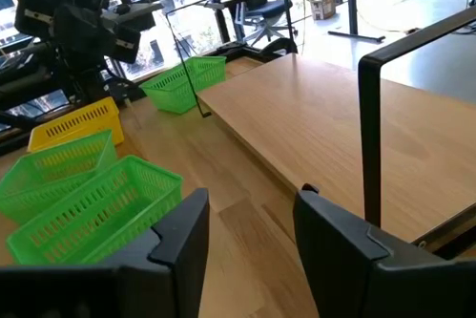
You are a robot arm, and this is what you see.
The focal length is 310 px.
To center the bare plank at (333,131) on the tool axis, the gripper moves 10.4 centimetres right and 4.2 centimetres down.
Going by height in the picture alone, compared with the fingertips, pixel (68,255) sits lower.
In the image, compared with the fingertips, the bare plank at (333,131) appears higher.
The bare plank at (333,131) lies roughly 24.0 centimetres from the fingertips.
